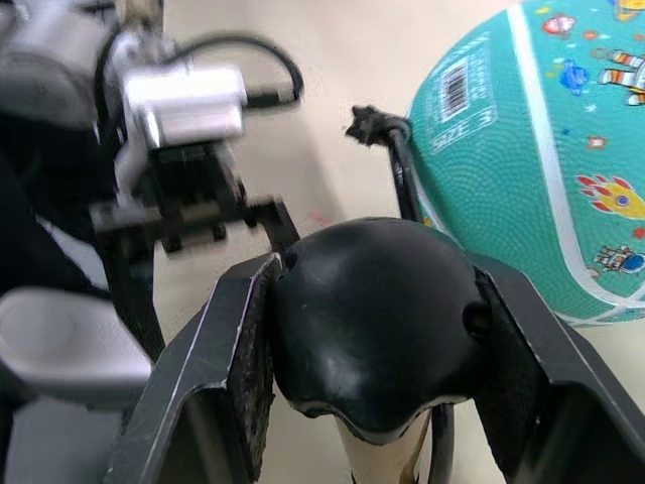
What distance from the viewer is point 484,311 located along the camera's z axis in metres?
0.071

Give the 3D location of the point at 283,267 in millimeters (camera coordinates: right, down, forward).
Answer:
(-8, 6, 86)

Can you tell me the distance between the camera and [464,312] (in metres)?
0.070

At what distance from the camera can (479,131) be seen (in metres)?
0.163

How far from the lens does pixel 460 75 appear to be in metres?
0.181

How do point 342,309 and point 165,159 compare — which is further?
point 165,159

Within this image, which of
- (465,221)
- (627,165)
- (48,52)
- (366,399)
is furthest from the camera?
(48,52)

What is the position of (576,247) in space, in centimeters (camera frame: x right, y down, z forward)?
(9.8, 0.3, 14.8)

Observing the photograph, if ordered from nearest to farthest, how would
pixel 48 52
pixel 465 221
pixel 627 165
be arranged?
pixel 627 165 → pixel 465 221 → pixel 48 52

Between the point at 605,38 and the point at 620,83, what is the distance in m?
0.023

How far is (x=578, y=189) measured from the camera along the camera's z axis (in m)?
0.142

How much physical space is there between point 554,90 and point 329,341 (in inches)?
5.55

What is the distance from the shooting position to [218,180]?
7.45 inches

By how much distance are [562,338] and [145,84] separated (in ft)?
0.514

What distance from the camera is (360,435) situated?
6.3 cm

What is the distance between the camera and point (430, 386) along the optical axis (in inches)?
2.47

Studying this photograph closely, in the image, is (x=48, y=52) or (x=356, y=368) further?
(x=48, y=52)

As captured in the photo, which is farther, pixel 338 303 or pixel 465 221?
pixel 465 221

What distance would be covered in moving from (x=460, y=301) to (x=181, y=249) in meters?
0.163

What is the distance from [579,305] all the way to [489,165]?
0.070 meters

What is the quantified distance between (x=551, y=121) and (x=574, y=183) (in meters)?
0.025

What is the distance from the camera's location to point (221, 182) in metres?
0.190

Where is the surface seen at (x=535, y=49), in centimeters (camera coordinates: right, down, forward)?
(8.9, -7.8, 15.9)
